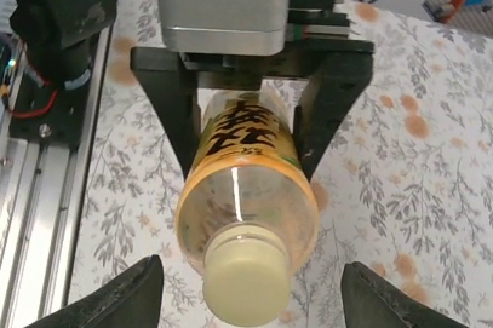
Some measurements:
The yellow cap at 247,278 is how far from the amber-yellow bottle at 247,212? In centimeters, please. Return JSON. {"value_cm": 3.7}
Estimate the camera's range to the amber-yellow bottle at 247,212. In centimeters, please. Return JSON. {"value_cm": 18.7}
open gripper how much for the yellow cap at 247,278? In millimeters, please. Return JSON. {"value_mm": 28}
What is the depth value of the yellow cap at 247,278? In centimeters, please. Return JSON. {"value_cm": 15.7}
